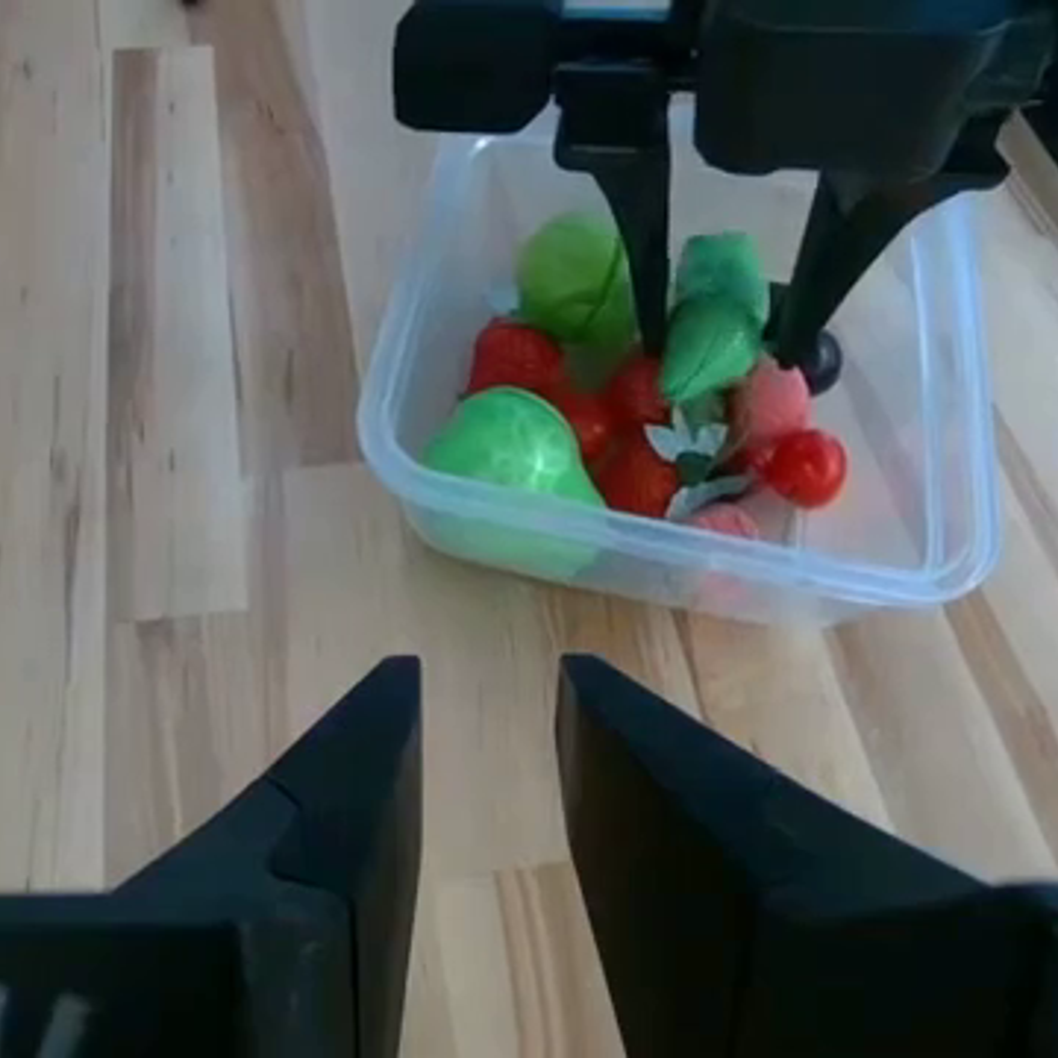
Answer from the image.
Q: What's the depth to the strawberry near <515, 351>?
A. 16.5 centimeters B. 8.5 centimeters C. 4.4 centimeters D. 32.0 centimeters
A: D. 32.0 centimeters
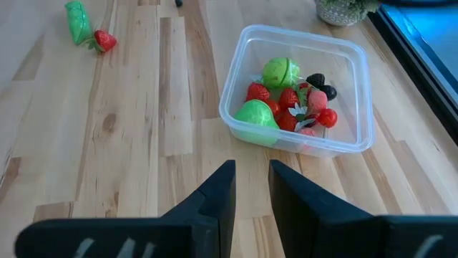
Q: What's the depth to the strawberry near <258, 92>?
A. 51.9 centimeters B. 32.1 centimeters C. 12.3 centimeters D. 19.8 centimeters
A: B. 32.1 centimeters
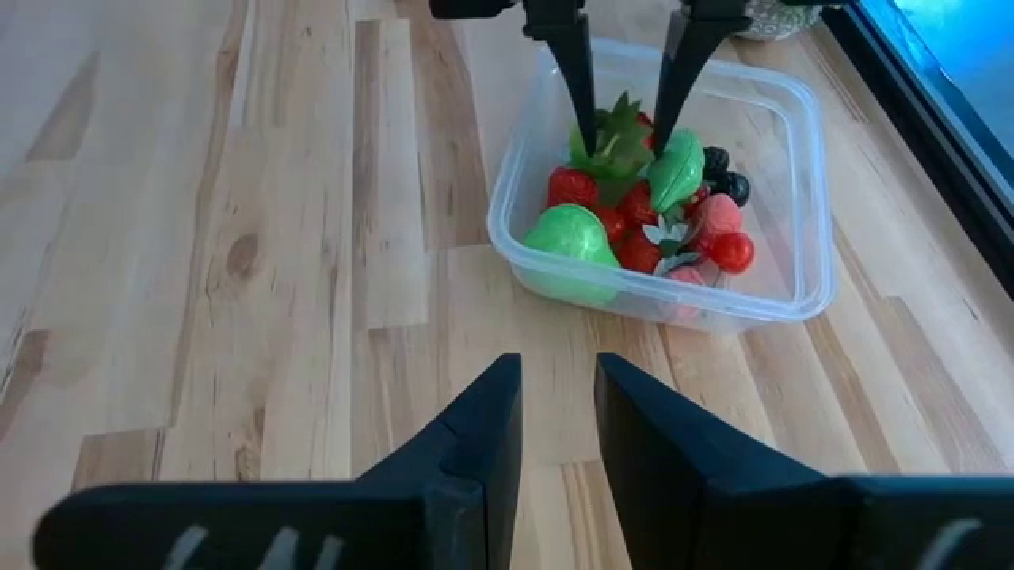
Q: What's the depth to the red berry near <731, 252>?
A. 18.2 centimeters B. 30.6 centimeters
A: B. 30.6 centimeters
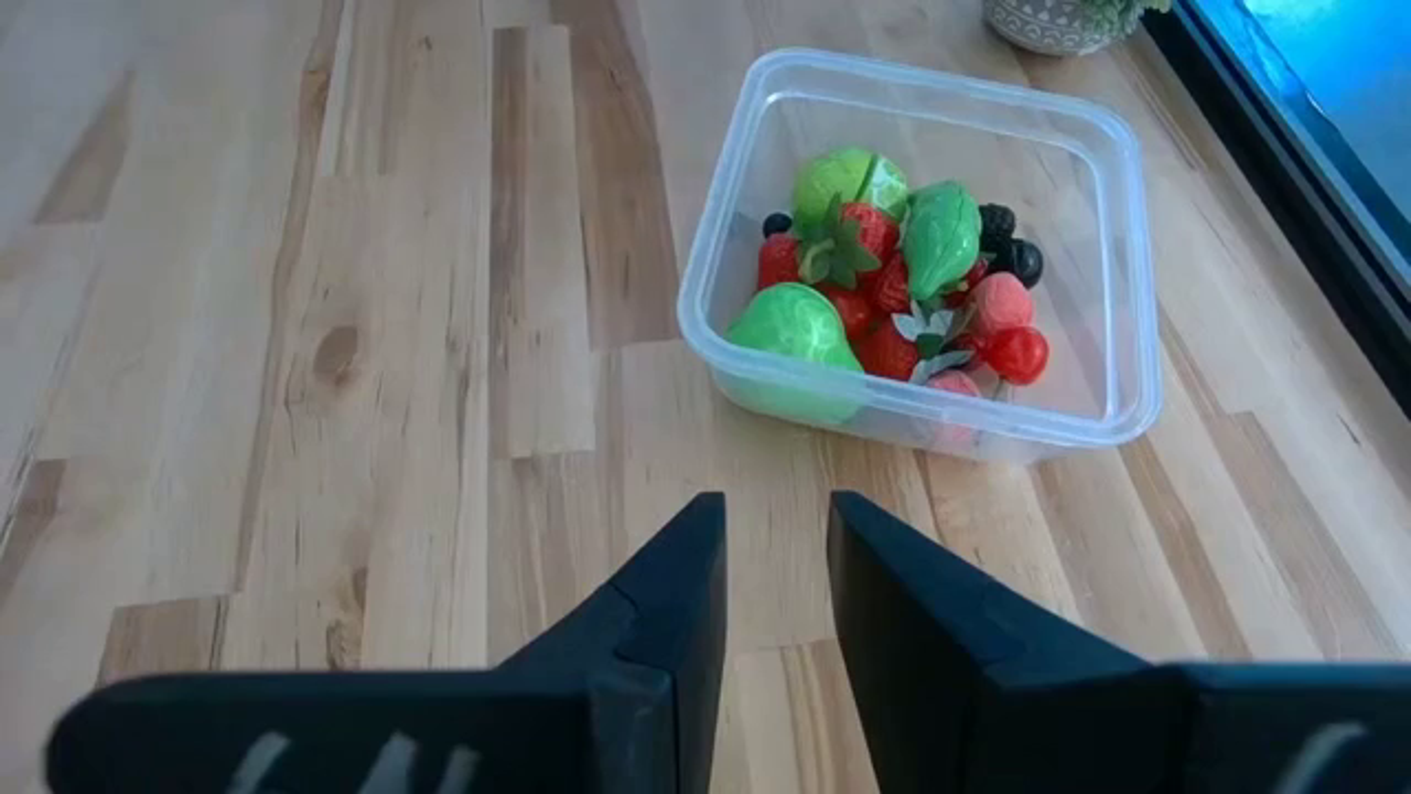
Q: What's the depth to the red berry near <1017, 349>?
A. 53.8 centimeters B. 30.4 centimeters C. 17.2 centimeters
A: B. 30.4 centimeters
